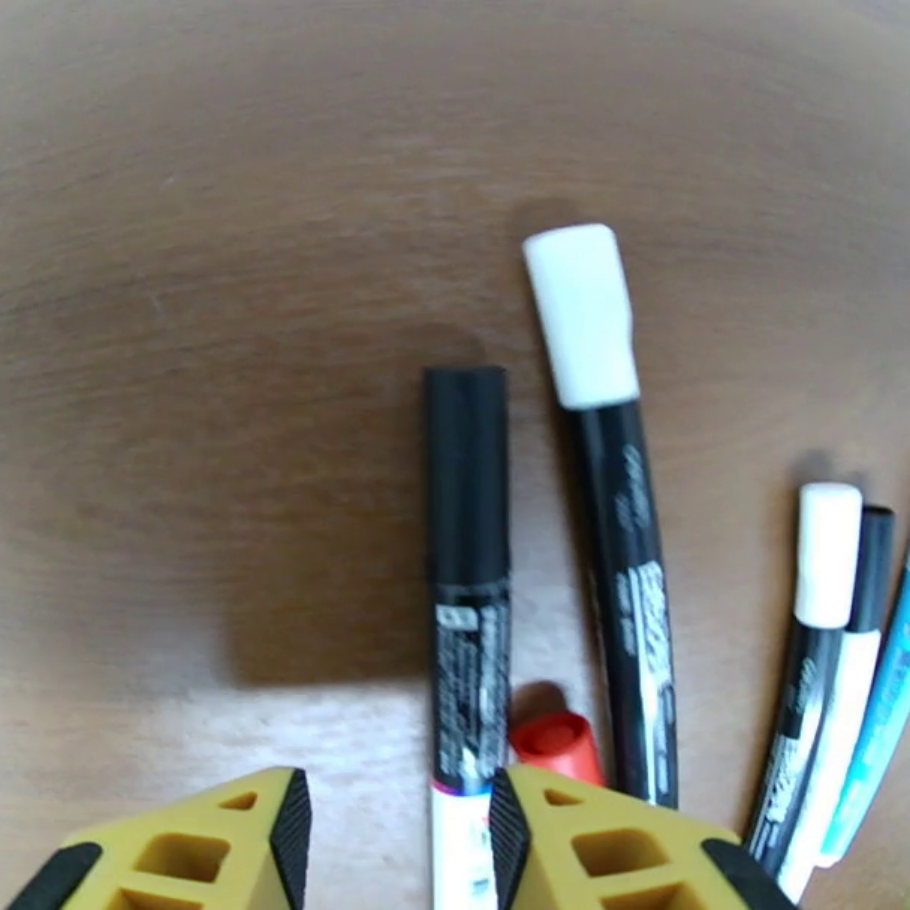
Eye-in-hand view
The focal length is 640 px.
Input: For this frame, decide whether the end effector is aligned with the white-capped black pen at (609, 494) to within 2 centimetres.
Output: no
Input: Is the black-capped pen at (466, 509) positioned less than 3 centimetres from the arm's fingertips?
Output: no
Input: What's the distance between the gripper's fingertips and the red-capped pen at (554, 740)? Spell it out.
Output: four centimetres
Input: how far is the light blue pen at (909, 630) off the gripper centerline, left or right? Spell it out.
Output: fourteen centimetres right
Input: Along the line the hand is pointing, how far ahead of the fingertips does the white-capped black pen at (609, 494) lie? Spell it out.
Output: four centimetres
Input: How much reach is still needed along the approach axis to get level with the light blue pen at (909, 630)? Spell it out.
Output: four centimetres
